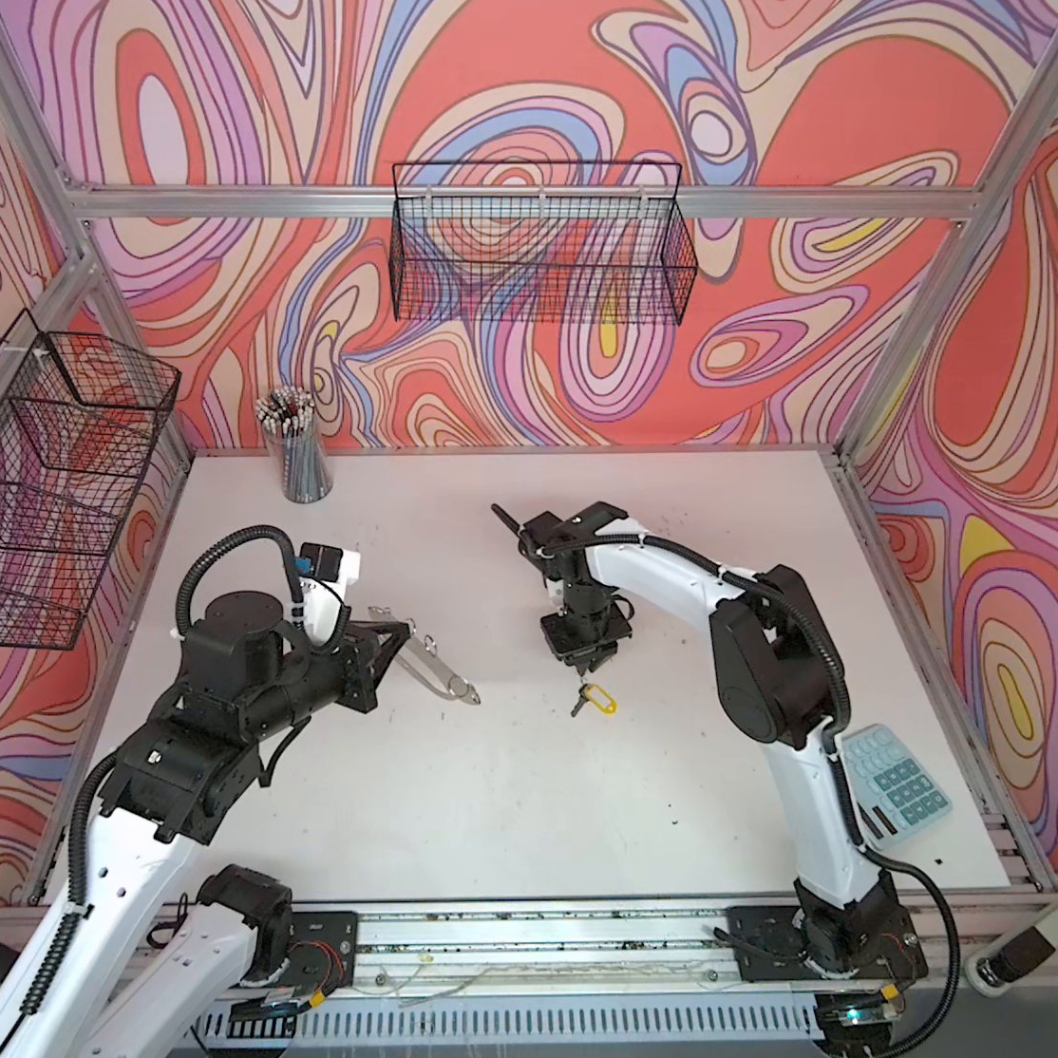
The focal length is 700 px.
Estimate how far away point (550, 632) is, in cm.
87.6
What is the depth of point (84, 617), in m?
0.660
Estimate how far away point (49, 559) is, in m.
0.775
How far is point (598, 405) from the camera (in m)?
1.226
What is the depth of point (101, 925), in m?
0.426
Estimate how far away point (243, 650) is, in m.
0.504
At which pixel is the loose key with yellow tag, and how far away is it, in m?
(593, 695), 0.945 m
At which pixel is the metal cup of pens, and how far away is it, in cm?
(287, 417), 104.0 cm
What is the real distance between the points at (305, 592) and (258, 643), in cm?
9.0
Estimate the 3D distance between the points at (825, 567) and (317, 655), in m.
0.836
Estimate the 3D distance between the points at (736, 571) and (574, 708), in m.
0.391
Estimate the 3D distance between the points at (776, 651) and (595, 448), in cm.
73.7
